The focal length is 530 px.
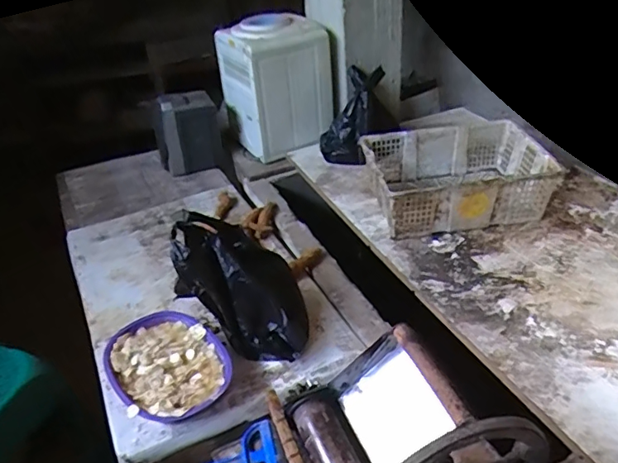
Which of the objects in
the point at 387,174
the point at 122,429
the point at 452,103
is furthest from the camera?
the point at 452,103

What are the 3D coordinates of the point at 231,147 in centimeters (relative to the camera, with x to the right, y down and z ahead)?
(-30.1, -32.5, 205.2)

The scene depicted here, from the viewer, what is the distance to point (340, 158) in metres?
1.775

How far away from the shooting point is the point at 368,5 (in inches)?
70.03

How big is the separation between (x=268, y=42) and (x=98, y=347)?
1.067 metres

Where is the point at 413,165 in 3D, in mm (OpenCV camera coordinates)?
(325, -205, 1657)

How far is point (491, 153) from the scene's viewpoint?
1701mm

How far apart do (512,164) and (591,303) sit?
56.8 centimetres

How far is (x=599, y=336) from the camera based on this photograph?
1.109 meters

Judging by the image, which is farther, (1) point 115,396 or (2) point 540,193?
(2) point 540,193

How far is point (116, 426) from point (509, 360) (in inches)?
31.45

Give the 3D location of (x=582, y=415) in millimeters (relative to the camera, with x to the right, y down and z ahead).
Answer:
(489, 329, 949)

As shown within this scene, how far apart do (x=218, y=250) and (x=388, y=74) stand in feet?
3.678

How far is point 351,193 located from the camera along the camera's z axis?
5.456 feet

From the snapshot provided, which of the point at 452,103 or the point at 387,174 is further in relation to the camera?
the point at 452,103

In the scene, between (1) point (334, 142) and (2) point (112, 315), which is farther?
(1) point (334, 142)

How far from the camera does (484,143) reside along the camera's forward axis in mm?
1698

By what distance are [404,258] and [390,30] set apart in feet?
3.050

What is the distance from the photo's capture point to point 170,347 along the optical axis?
1124mm

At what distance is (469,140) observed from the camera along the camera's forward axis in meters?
1.705

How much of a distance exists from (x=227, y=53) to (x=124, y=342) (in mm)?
1054

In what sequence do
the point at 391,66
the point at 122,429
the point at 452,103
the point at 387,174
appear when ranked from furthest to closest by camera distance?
the point at 452,103, the point at 391,66, the point at 387,174, the point at 122,429

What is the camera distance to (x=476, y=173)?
5.588 ft
